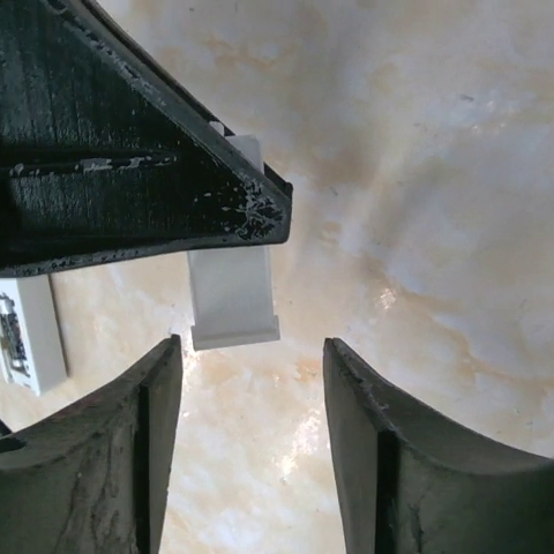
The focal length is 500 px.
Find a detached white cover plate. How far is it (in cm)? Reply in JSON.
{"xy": [236, 320], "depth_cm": 14.7}
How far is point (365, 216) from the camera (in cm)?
16.7
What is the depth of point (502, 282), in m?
0.150
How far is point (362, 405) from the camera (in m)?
0.095
